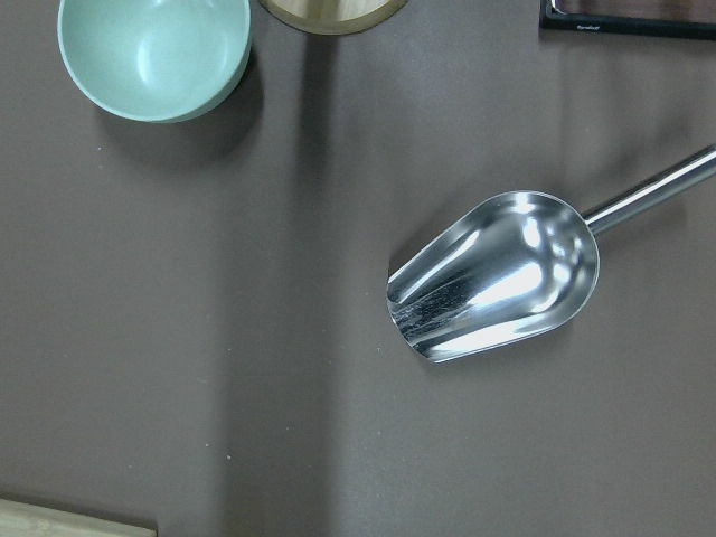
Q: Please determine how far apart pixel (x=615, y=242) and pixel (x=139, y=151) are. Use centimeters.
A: Estimated: 36.9 cm.
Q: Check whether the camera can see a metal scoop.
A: Yes.
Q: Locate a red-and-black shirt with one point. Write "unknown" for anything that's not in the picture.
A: unknown
